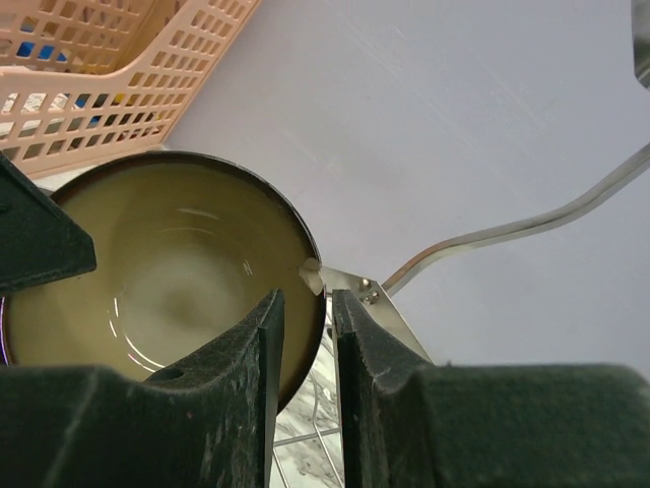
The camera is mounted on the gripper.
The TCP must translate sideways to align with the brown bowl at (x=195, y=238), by 5 centimetres to the left.
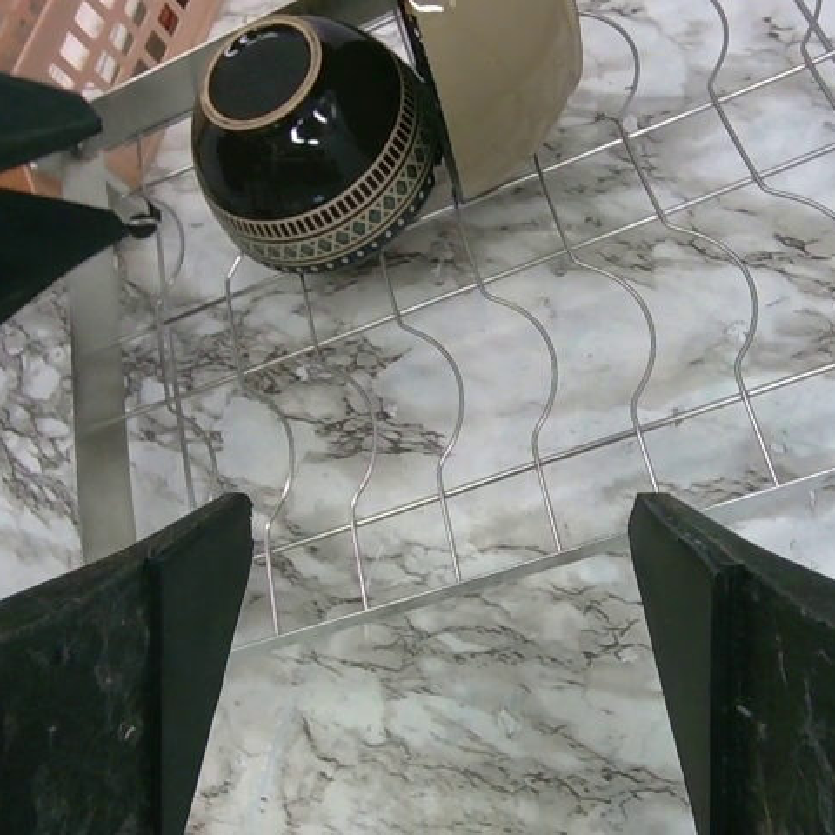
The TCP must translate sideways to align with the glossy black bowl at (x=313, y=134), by 5 centimetres to the left.
